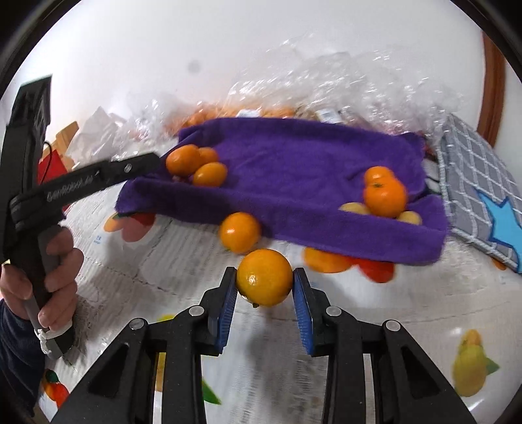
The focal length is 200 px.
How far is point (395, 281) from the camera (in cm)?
13.3
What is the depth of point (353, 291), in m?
0.134
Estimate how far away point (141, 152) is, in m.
0.334
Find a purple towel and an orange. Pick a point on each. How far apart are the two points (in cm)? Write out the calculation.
Purple towel: pixel (294, 163), depth ≈ 25.2 cm
Orange: pixel (264, 280), depth ≈ 10.3 cm
Offset in the image plane ≈ 11.3 cm
Depth offset = 25.2 - 10.3 = 14.9 cm
Distance = sqrt(offset in the image plane^2 + depth offset^2) = sqrt(11.3^2 + 14.9^2) = 18.7 cm
